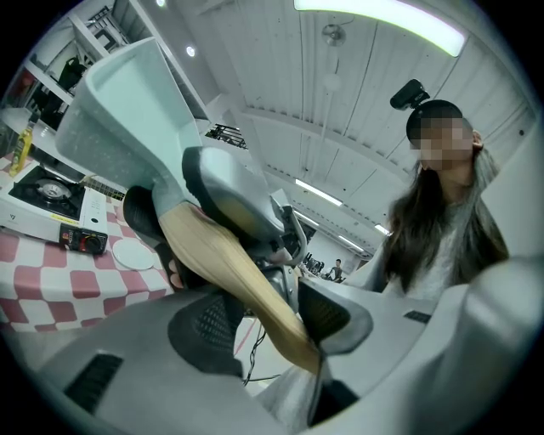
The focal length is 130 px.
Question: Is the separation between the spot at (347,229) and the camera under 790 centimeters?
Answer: Yes.

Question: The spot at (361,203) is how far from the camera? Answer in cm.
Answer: About 284 centimeters.

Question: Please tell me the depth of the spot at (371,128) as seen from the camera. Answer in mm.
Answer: About 1241 millimeters.

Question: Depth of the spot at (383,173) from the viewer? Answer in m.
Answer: About 1.69 meters.

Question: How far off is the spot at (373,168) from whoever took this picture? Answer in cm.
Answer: About 176 centimeters.

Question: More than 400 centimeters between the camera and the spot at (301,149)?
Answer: No.

